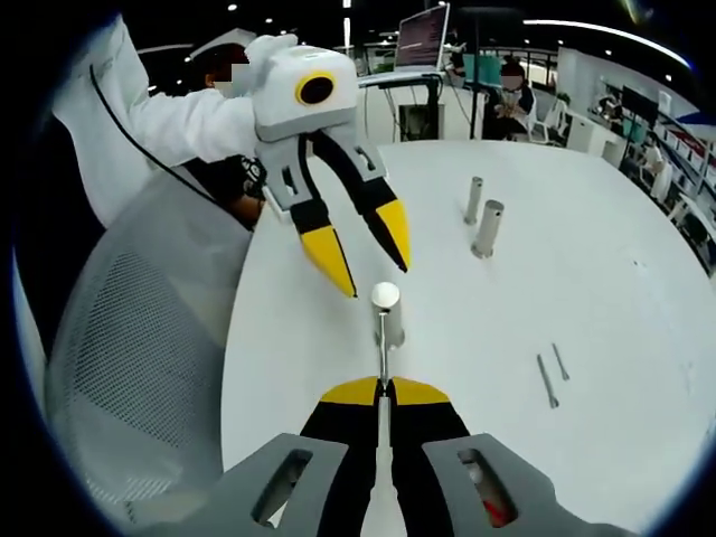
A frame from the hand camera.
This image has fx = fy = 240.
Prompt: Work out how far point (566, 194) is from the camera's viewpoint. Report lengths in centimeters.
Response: 33.0 cm

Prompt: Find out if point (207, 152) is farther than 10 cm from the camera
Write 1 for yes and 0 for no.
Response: 1

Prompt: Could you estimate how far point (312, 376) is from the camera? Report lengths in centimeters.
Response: 17.9 cm

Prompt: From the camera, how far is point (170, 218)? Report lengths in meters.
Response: 0.200 m

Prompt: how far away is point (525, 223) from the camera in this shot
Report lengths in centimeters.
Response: 27.9 cm

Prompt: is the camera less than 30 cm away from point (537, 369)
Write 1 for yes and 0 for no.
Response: 1

